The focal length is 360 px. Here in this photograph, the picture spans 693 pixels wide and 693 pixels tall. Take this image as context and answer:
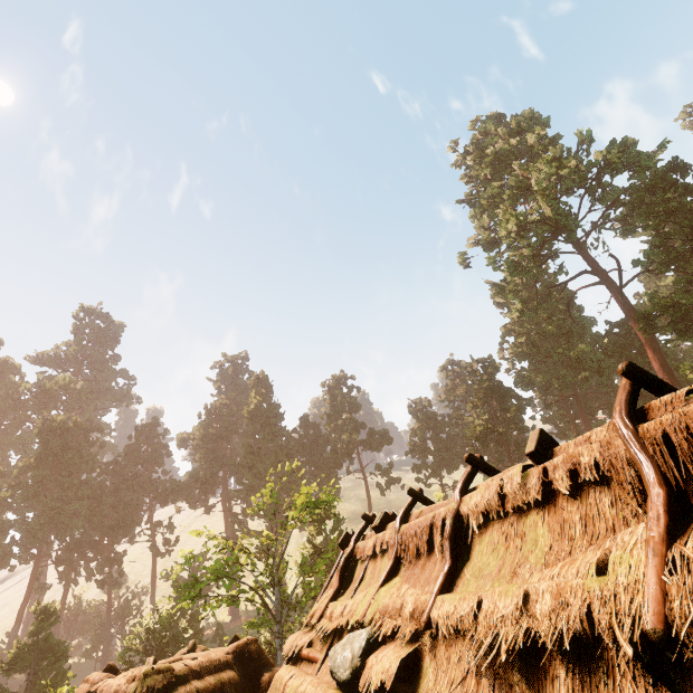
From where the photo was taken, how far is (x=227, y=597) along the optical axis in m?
19.9

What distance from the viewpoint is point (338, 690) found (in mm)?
4319

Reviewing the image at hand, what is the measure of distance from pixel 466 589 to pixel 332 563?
31.8 m

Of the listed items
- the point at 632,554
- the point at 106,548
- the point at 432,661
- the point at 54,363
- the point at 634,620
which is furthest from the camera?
the point at 54,363

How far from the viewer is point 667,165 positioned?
28604mm

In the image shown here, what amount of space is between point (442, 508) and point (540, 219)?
115 ft

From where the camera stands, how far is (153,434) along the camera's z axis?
55951 millimetres

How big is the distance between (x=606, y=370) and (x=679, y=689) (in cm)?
4661

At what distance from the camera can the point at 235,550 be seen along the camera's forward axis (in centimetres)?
1928

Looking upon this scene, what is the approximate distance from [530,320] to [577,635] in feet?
164

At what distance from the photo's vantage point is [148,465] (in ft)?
176

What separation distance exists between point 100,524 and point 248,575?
30.0 meters

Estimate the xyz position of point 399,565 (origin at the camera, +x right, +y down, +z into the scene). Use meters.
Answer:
(0.78, 3.21, 5.27)

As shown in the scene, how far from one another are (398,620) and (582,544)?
239 cm

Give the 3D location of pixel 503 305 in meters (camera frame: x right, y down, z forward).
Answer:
(23.03, -5.96, 52.11)

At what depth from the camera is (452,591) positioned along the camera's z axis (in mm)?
3626

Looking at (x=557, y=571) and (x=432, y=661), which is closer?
(x=557, y=571)

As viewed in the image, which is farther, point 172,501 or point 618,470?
point 172,501

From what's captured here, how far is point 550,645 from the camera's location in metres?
2.12

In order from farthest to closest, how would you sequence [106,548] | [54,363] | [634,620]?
[54,363] > [106,548] > [634,620]

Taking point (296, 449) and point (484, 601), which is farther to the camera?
point (296, 449)

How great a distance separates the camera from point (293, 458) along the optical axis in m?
51.6

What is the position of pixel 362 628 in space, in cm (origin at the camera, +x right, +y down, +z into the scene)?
(22, 371, 473)
